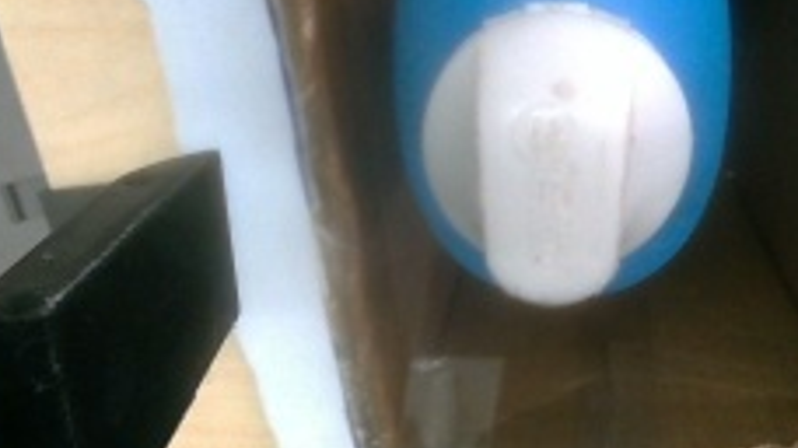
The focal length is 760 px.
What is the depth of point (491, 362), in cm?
16.3
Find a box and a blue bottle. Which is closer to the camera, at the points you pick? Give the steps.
Box: pixel (705, 376), depth ≈ 15.7 cm
Blue bottle: pixel (561, 40), depth ≈ 8.6 cm
Compare the depths: 8.6 < 15.7
Closer: blue bottle
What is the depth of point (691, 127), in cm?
9.4
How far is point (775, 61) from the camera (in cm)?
17.5
